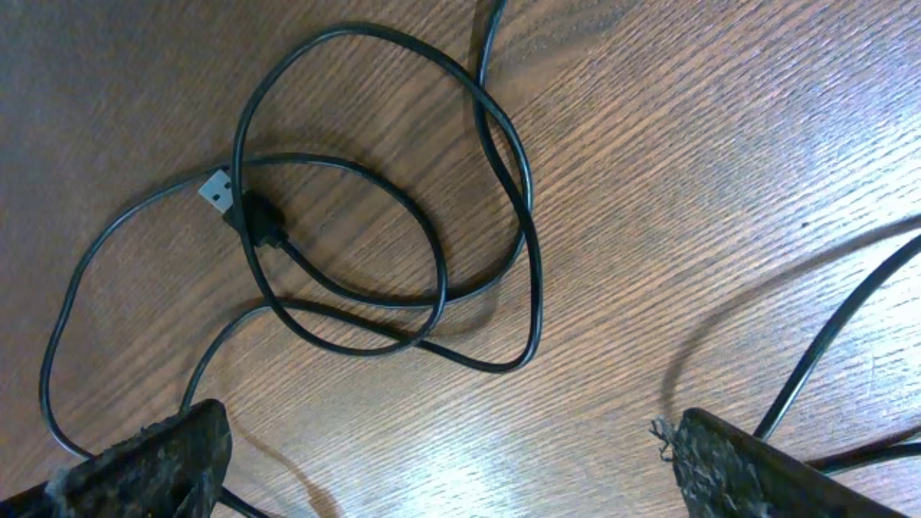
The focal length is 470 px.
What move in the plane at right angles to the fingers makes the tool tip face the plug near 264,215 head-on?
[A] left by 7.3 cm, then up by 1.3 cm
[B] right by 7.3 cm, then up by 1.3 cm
[A] left by 7.3 cm, then up by 1.3 cm
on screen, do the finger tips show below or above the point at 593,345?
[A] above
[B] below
[B] below
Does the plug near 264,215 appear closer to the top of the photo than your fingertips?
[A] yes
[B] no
[A] yes
